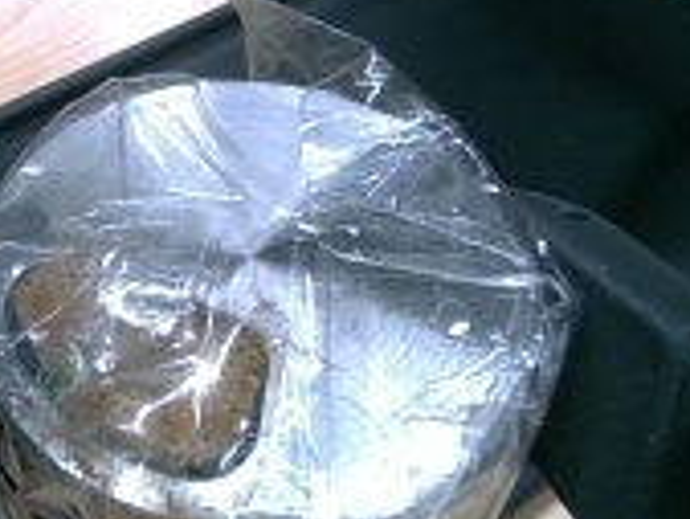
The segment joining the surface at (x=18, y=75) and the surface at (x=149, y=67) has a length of 6 cm.
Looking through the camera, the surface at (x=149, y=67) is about 31 cm away.
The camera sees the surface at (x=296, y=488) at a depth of 7 cm.
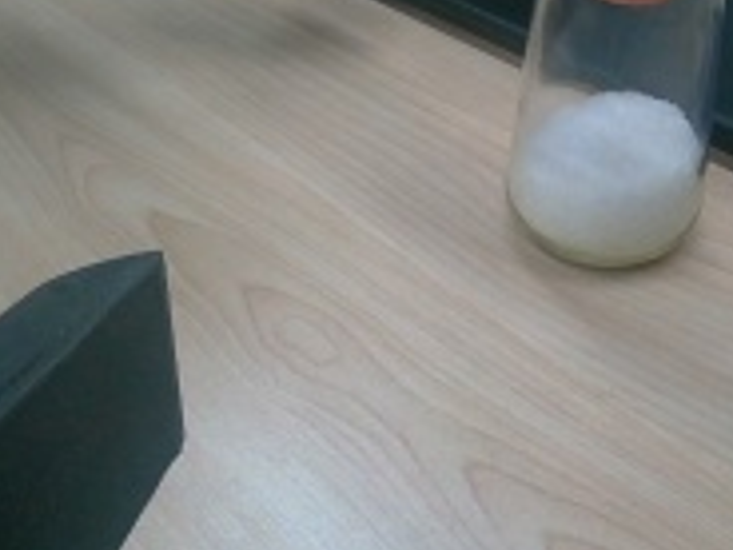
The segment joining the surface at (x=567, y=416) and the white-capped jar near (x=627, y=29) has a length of 11 cm.
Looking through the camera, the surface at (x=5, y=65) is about 42 cm away.
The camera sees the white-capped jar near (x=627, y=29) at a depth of 24 cm.
